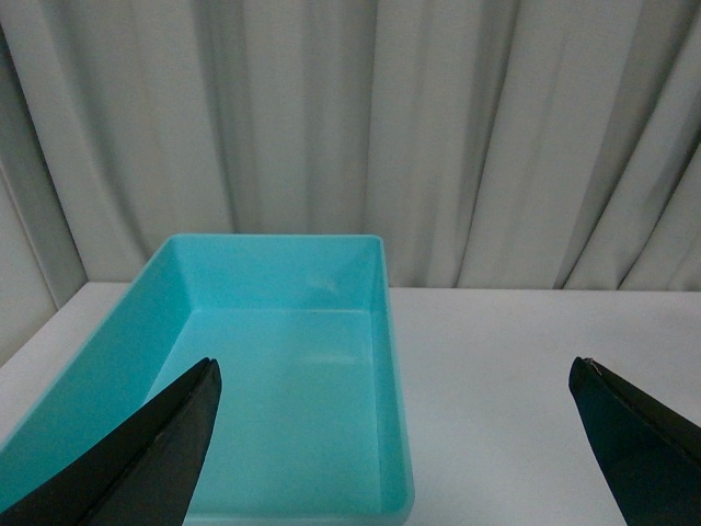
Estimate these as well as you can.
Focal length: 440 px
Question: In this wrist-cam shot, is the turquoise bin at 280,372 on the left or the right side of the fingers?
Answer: left

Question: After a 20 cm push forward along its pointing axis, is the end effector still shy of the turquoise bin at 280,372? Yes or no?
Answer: yes

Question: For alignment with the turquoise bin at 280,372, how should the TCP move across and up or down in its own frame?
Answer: 7.9 cm to the left, then 24.4 cm down

